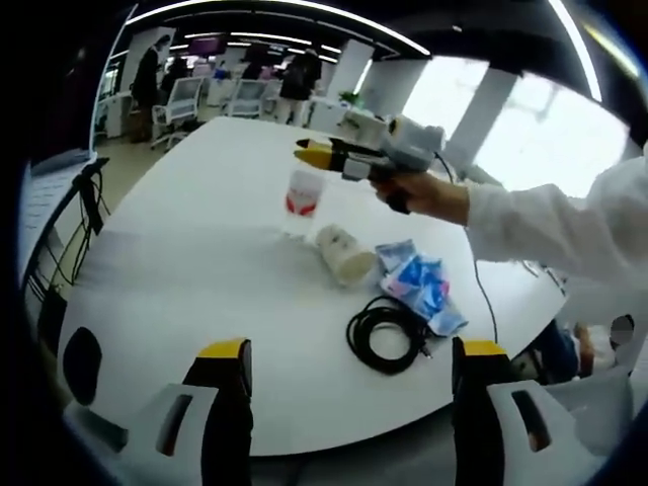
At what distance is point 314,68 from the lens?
1.843 m

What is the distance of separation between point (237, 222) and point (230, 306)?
0.170 m

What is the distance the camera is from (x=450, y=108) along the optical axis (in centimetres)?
266.9

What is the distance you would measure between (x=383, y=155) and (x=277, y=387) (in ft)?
1.107

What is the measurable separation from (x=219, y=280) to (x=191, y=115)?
2.879 m

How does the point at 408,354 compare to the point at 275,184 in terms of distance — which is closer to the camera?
the point at 408,354

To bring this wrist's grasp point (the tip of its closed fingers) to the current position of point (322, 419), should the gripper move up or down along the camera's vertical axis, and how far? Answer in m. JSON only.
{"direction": "down", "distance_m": 0.135}

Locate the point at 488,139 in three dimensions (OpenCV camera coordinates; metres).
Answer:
(1.913, -1.468, 2.095)

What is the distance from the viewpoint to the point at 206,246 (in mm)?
287

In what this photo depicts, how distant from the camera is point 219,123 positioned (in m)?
0.715

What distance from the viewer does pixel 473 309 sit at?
1.341 feet

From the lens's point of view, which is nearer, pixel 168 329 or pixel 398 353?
pixel 168 329

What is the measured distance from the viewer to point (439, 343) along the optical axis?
12.26 inches

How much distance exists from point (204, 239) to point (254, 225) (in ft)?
0.318

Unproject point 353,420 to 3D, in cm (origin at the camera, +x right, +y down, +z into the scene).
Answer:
(1.1, 19.5, 18.9)

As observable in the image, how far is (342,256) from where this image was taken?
0.302m

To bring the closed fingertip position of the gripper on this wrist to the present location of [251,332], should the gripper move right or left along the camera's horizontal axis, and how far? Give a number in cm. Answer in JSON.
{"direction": "left", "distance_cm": 10.9}

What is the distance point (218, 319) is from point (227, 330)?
0.062 ft

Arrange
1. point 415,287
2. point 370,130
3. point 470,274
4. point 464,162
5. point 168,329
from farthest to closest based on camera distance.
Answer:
point 370,130, point 464,162, point 470,274, point 415,287, point 168,329

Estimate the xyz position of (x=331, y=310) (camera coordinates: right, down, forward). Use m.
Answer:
(-0.018, 0.085, 0.295)

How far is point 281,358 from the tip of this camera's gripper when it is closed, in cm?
14.0

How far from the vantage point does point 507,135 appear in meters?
1.823

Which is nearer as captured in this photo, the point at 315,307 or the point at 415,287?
the point at 315,307

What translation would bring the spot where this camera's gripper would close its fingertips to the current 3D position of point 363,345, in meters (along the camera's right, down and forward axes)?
(0.029, 0.075, 0.138)

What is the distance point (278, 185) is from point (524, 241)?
1.654ft

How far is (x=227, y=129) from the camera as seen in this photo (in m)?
0.678

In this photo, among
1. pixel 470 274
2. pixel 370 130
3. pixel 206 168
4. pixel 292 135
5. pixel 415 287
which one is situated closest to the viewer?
pixel 415 287
